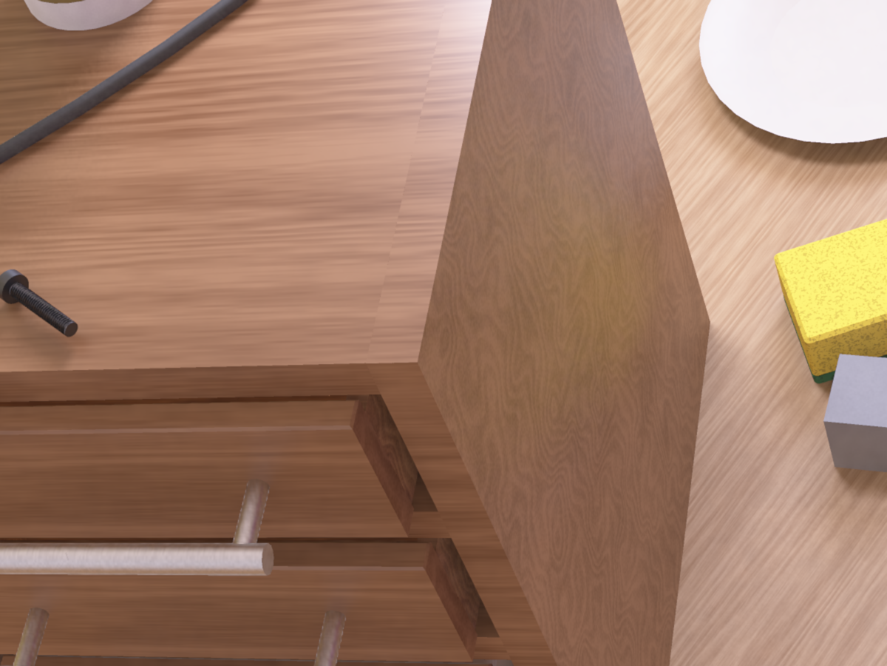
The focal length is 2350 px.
the bolt at (33, 302) range from camera:
0.815 m
lens-to-pixel (792, 123) distance:
1.273 m
pixel (683, 165) camera range:
1.296 m
pixel (681, 334) camera depth:
1.155 m
